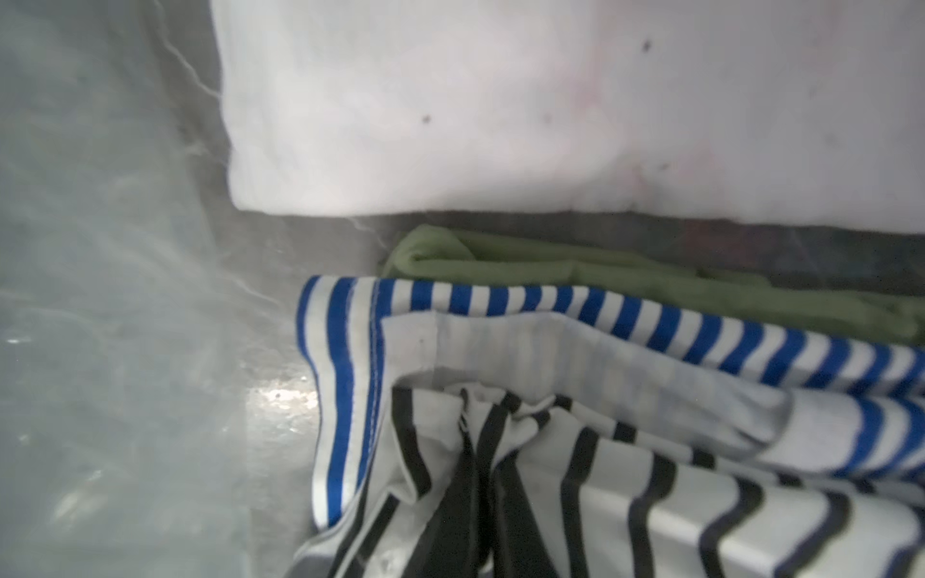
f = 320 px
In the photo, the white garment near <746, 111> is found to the right of the gripper.
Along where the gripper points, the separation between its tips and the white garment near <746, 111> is 2.9 cm.
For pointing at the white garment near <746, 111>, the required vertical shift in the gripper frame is up.
